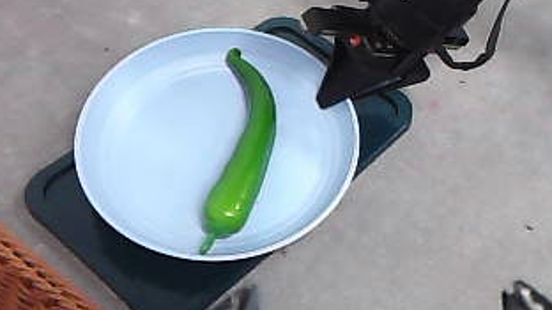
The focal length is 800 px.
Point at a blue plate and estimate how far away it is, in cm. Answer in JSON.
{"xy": [161, 121], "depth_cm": 62.3}
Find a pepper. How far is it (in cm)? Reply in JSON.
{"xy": [232, 199], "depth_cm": 56.1}
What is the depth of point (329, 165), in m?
0.609
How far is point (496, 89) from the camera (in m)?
0.680
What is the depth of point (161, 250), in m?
0.535
